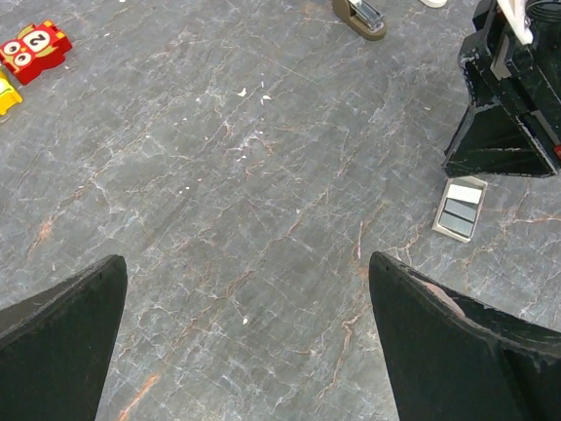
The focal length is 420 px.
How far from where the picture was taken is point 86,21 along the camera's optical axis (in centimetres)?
46.8

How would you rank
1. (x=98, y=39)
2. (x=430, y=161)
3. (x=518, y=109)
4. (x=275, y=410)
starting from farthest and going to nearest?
1. (x=98, y=39)
2. (x=430, y=161)
3. (x=275, y=410)
4. (x=518, y=109)

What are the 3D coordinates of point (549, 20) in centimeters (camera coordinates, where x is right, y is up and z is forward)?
(13.5, 9.5, 22.0)

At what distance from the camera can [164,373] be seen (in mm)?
321

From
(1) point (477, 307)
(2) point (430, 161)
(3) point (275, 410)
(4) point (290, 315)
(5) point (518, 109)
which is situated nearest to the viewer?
(1) point (477, 307)

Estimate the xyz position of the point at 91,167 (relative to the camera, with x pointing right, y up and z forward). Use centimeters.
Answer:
(-18.3, 4.2, 39.3)

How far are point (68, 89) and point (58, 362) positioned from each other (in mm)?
413

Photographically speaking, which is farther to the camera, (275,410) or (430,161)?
(430,161)

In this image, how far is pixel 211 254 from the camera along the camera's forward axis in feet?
1.18

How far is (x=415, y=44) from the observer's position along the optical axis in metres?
0.46

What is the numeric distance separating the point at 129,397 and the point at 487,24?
0.34 m

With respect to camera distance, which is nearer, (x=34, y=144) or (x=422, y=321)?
(x=422, y=321)

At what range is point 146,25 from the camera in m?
0.47

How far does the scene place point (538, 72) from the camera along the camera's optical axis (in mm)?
215

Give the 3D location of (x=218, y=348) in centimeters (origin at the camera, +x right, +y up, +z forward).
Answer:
(-5.0, -10.9, 33.0)

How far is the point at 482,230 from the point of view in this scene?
1.222 feet

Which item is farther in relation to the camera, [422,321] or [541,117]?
[541,117]

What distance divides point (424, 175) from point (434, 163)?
0.02 meters

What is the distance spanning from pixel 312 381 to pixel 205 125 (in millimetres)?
252

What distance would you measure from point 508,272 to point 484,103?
168 mm

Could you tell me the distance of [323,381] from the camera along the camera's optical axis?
1.056 feet

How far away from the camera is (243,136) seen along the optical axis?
40.8cm

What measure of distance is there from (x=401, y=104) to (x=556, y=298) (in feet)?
0.70
